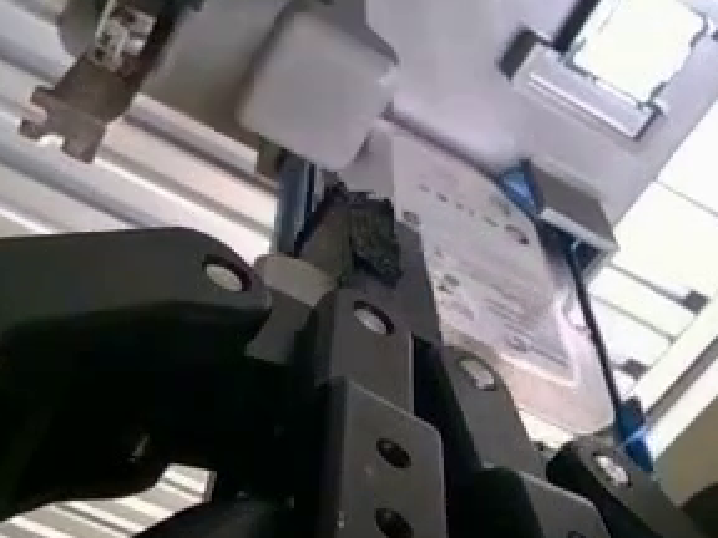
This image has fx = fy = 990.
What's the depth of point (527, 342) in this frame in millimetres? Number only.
281
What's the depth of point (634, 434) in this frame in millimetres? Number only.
273
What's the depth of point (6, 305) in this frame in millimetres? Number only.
86
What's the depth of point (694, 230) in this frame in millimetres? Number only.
396
